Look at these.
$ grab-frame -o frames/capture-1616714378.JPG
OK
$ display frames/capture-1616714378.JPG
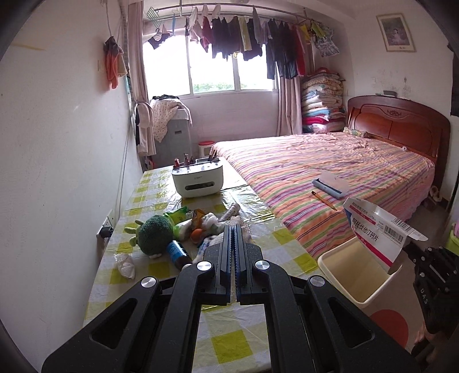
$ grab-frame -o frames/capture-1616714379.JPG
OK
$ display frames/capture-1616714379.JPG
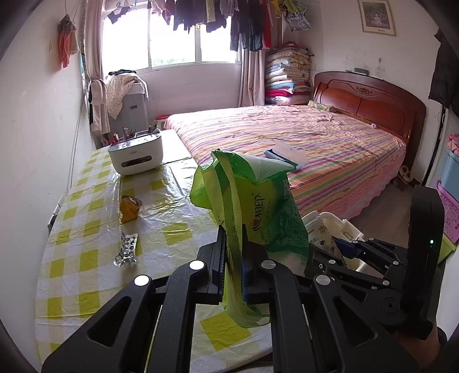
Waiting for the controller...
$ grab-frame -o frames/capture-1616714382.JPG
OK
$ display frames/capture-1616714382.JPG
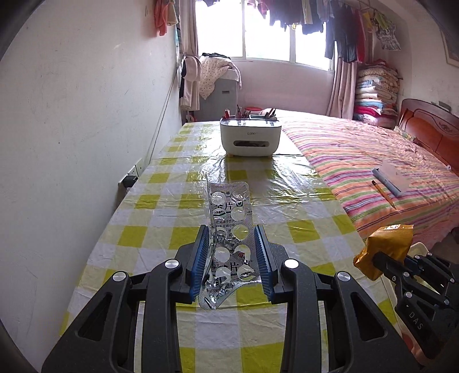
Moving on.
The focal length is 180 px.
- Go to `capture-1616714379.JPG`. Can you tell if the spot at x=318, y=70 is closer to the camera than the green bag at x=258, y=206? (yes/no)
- no
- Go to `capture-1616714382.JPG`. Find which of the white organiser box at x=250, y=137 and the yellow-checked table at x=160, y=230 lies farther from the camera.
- the white organiser box
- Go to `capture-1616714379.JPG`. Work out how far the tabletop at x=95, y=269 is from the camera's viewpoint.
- 0.256 m
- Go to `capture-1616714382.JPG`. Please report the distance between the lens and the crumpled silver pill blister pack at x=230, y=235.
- 0.118 m
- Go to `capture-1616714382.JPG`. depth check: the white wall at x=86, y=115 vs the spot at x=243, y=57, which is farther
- the spot at x=243, y=57
